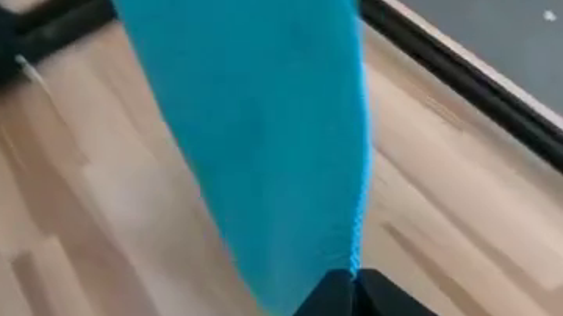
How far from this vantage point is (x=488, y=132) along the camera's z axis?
434 millimetres

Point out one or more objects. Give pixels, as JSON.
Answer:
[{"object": "cloth", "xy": [254, 125]}]

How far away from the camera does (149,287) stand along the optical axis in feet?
1.328

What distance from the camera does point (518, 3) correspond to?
5.562ft

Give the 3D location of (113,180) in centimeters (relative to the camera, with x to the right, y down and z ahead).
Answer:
(-15.4, 2.2, 47.4)

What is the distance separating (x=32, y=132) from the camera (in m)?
0.527

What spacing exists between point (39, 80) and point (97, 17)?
0.098m

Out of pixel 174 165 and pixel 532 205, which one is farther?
pixel 174 165

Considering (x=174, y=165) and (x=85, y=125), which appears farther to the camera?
(x=85, y=125)

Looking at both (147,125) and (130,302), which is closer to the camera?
(130,302)

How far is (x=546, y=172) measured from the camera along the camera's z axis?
40.1 centimetres

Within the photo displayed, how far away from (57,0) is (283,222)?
0.566 metres

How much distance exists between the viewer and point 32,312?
410mm

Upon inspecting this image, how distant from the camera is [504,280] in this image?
1.172 feet

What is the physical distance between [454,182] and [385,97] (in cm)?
10.9

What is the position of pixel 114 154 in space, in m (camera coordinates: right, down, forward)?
(-0.157, -0.003, 0.492)

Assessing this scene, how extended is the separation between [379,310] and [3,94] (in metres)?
0.586

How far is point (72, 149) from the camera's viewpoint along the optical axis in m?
0.504
